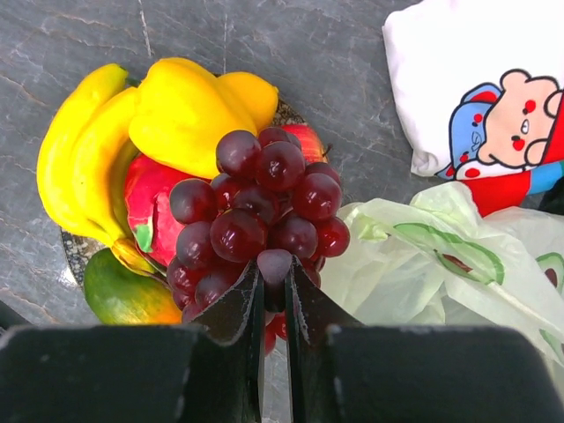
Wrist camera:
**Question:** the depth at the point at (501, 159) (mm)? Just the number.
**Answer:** 339

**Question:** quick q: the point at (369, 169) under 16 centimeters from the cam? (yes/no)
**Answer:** No.

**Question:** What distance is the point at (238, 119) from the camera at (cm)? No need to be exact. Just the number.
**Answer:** 25

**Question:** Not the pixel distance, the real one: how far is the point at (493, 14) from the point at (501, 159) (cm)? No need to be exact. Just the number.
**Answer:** 14

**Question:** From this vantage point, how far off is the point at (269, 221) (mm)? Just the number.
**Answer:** 139

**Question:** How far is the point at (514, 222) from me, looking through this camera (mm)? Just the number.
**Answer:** 281

